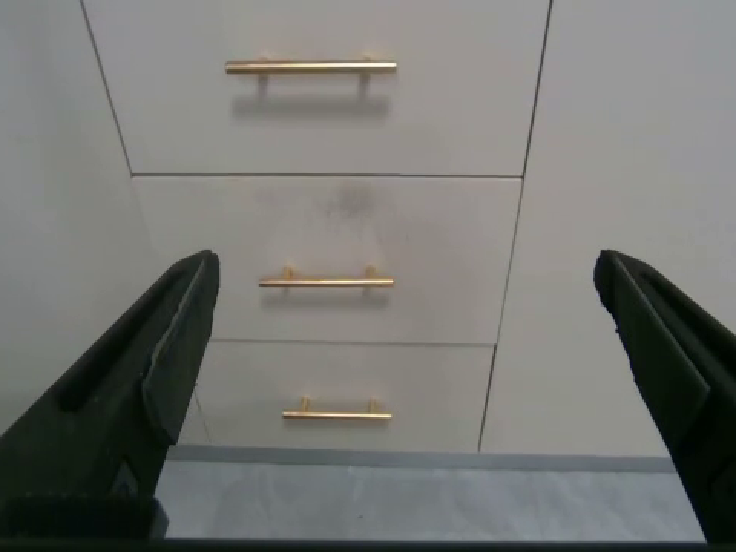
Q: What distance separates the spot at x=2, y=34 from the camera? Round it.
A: 43 centimeters.
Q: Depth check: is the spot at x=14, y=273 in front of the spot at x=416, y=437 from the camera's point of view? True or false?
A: True.
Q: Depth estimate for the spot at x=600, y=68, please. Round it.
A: 43 centimeters.
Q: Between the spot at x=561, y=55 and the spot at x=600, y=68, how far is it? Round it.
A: 4 centimeters.
